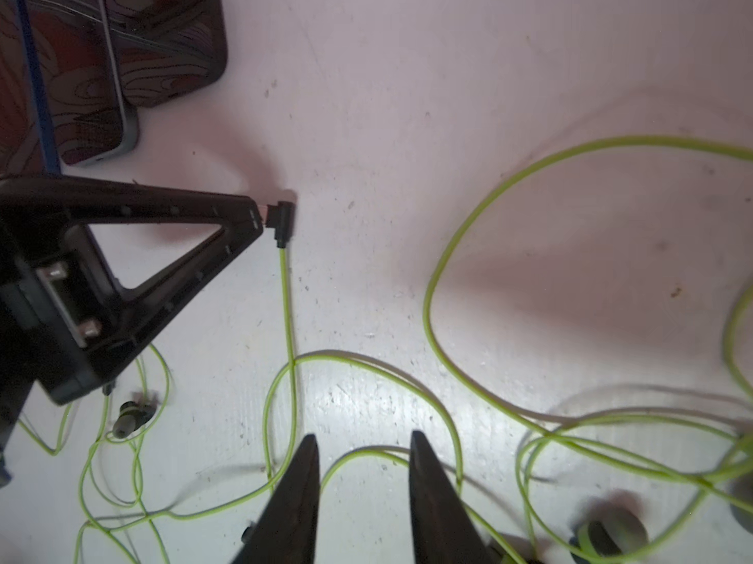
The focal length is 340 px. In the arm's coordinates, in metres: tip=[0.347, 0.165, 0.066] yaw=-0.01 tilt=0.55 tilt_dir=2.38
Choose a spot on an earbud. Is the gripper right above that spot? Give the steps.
Earbud: at (614, 535)
Where the gripper would land: (422, 370)
Gap right in the picture ~ 0.070 m
Gap up in the picture ~ -0.041 m
Picture right, in the arm's axes = (cos(yaw), sin(yaw)) = (cos(-0.01), sin(-0.01)) = (1.000, -0.010)
Picture up, in the arm's axes = (-sin(yaw), cos(yaw)) = (0.010, 1.000)
Move = gap right * picture right + gap up * picture up = 0.070 * (1.000, -0.010) + (-0.041) * (0.010, 1.000) = (0.070, -0.042) m
Goal = tip + move = (0.347, 0.165) + (0.070, -0.042) = (0.417, 0.123) m
Length of the move = sqrt(0.070**2 + (-0.042)**2) = 0.082 m
Lined up (within 0.02 m)? 0.082 >= 0.02, so no
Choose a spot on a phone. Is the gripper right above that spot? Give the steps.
Phone: at (93, 116)
Where the gripper would land: (422, 370)
Gap right in the picture ~ -0.198 m
Gap up in the picture ~ 0.115 m
Picture right, in the arm's axes = (cos(yaw), sin(yaw)) = (cos(-0.01), sin(-0.01)) = (1.000, -0.010)
Picture up, in the arm's axes = (-sin(yaw), cos(yaw)) = (0.010, 1.000)
Move = gap right * picture right + gap up * picture up = -0.198 * (1.000, -0.010) + 0.115 * (0.010, 1.000) = (-0.197, 0.117) m
Goal = tip + move = (0.347, 0.165) + (-0.197, 0.117) = (0.150, 0.282) m
Length of the move = sqrt((-0.197)**2 + 0.117**2) = 0.229 m
Lined up (within 0.02 m)? 0.229 >= 0.02, so no
